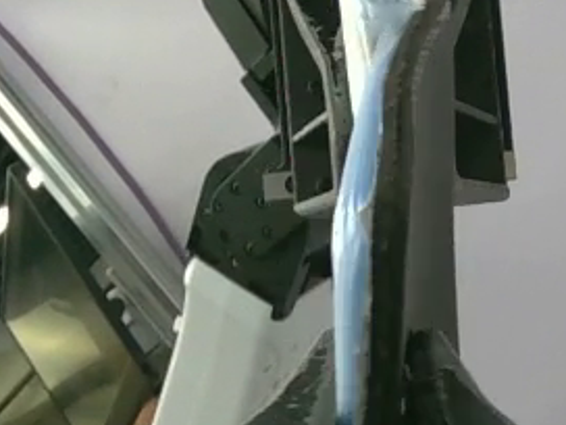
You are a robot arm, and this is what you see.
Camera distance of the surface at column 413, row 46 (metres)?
0.130 m.
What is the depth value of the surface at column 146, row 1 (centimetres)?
81.1 cm.
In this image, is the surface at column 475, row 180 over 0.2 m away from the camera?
Yes.
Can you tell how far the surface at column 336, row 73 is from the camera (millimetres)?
233 mm.
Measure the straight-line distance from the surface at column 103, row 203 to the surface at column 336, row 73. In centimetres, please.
65.4 cm.
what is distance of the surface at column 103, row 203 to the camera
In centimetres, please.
86.2 cm.
